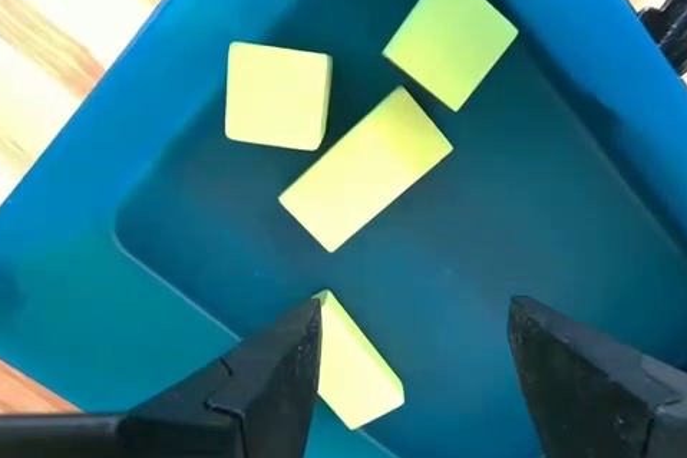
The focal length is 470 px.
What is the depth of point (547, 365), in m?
0.09
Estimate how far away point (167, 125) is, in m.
0.17
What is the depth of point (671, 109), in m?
0.12
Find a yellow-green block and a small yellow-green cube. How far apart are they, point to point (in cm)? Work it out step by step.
Yellow-green block: pixel (393, 144), depth ~ 16.6 cm
Small yellow-green cube: pixel (278, 76), depth ~ 14.0 cm
Difference across the image ~ 3.9 cm
Depth difference = 16.6 - 14.0 = 2.6 cm
Straight-line distance = sqrt(difference across the image**2 + depth difference**2) = sqrt(3.9**2 + 2.6**2) = 4.7 cm
